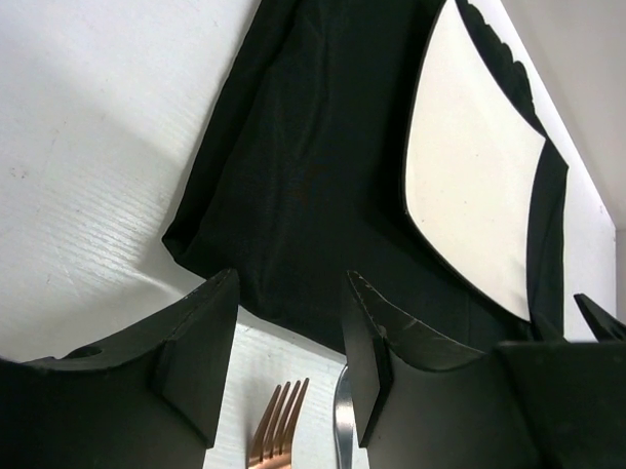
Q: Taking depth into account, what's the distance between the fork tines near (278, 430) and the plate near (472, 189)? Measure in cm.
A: My estimate is 25.4 centimeters.
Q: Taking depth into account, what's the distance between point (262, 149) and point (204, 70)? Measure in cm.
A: My estimate is 5.0 centimeters.
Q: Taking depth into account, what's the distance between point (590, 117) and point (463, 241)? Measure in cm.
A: My estimate is 47.2 centimeters.
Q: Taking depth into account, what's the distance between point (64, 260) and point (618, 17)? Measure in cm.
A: My estimate is 63.7 centimeters.
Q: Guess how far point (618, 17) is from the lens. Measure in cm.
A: Looks like 48.8 centimeters.
